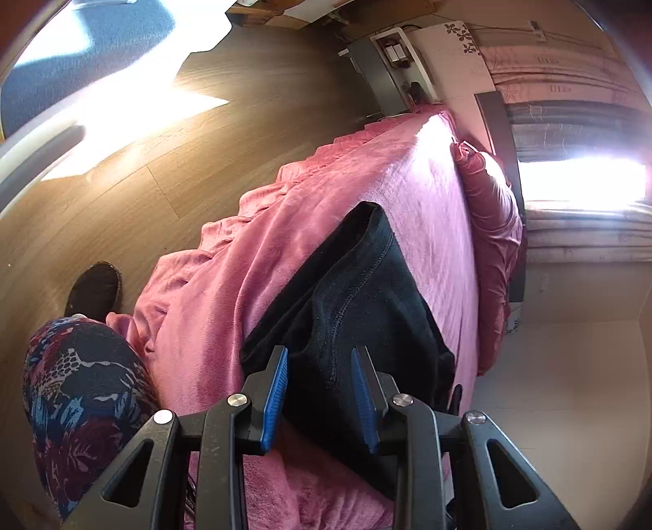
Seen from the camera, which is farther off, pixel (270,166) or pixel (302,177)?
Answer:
Pixel (270,166)
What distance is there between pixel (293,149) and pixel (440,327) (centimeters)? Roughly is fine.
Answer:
73 cm
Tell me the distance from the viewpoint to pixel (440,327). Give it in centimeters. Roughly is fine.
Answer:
44 cm
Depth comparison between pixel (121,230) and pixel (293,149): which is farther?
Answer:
Pixel (293,149)
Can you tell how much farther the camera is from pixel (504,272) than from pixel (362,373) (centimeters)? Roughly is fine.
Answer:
102 cm
